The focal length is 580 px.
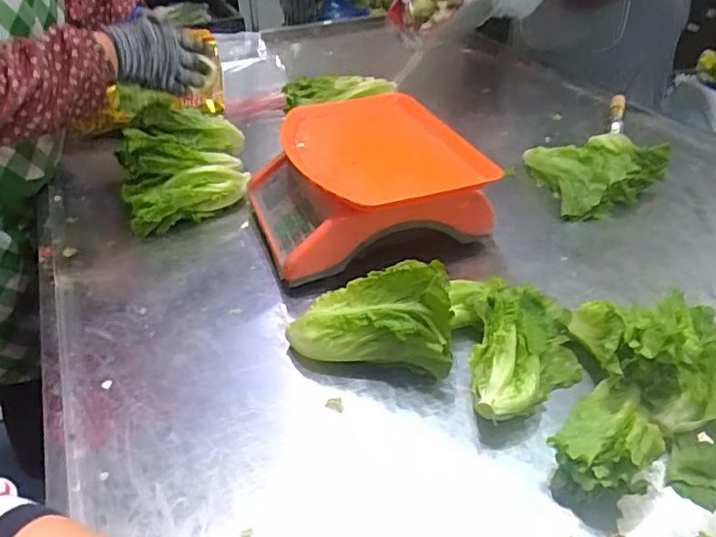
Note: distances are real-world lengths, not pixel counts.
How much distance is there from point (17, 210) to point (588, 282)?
84.8 centimetres

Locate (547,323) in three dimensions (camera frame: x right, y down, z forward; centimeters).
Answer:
(21.0, 6.1, 64.5)

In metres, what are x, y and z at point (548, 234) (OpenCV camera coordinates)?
(0.269, -0.048, 0.825)

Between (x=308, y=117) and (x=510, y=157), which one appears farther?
(x=510, y=157)

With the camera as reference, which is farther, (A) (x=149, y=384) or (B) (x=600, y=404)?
(A) (x=149, y=384)

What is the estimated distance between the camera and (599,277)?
2.514 feet

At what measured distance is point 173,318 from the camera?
2.344ft

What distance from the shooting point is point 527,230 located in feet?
2.79

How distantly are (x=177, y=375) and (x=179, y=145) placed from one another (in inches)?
15.26

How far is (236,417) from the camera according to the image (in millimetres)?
582

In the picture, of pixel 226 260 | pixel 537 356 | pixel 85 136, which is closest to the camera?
pixel 537 356

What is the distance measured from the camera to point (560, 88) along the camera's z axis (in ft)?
3.96

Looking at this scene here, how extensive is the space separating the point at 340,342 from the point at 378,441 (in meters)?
0.11

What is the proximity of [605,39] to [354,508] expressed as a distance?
1199 millimetres

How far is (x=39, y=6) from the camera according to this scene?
0.80 metres

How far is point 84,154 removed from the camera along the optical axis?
3.795 feet

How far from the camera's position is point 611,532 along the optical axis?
1.570 feet

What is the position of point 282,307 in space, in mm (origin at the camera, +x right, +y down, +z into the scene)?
(-92, 47, 713)

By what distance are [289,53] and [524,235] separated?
0.92m

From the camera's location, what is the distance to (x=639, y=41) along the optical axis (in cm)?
124.4

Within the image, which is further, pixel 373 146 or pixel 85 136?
pixel 85 136

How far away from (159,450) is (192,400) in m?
0.06

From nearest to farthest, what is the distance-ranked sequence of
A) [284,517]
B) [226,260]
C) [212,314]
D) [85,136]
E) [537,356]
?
[284,517] → [537,356] → [212,314] → [226,260] → [85,136]
